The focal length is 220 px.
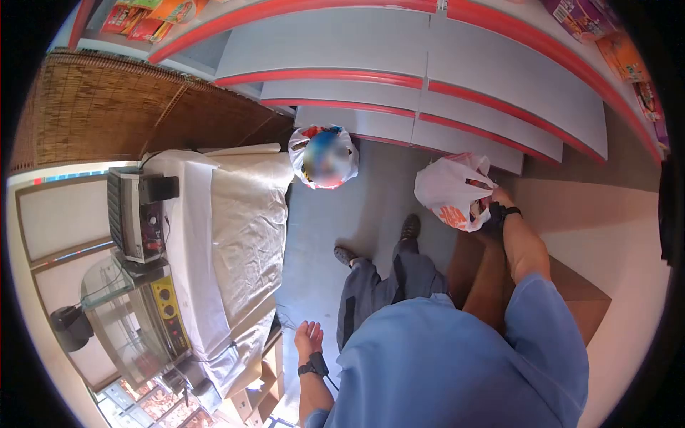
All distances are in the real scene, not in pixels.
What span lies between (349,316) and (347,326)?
0.046 metres

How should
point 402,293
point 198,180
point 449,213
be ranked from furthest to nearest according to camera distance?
point 449,213 > point 198,180 > point 402,293

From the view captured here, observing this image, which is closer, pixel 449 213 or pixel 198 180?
pixel 198 180

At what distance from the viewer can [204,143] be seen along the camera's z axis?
3.393 ft

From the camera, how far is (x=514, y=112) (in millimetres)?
515

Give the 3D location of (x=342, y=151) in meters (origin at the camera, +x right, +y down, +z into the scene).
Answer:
(0.002, -0.303, 1.094)

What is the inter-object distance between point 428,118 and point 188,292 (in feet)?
3.867

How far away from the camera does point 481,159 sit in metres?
0.783

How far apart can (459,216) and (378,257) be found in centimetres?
65.4

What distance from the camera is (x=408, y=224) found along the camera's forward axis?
1.329 metres

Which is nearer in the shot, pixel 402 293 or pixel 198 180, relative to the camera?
pixel 402 293

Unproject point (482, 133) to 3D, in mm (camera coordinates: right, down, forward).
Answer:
(540, -298, 680)

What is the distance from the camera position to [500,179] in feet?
3.615

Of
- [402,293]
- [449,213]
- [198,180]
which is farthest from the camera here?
[449,213]

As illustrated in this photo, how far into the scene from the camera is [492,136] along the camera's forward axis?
2.208 ft

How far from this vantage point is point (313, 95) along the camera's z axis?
33.31 inches

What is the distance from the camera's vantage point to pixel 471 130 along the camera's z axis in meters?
0.699

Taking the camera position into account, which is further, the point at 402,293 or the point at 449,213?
the point at 449,213

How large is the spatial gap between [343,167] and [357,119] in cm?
28.1

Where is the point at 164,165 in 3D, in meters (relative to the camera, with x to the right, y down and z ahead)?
(-0.662, -0.168, 0.612)

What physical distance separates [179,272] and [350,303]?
674 mm

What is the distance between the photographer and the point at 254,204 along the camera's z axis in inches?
41.08

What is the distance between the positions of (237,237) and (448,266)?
1.212 m
